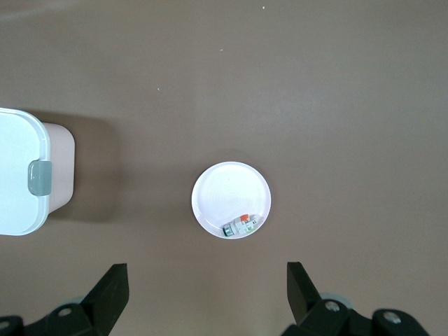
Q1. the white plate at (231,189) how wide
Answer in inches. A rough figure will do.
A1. I'd say 7 in.

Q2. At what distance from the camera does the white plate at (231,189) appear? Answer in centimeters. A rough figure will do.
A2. 64 cm, roughly.

